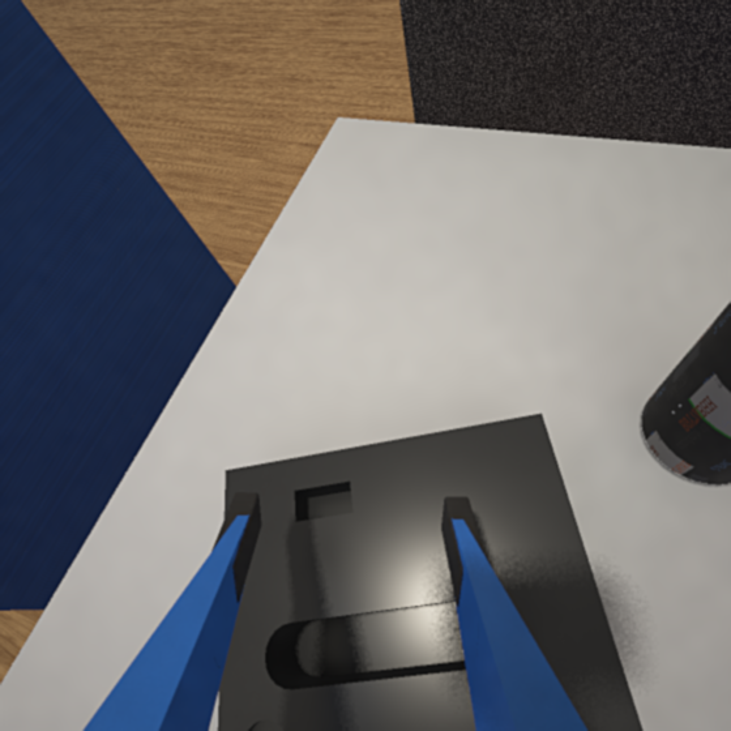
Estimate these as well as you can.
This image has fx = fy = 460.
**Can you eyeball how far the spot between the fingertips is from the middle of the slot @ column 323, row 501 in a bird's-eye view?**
3 cm

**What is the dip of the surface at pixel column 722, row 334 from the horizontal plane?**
90°

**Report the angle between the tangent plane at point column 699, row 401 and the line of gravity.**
0°

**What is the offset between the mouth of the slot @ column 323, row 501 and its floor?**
2 cm

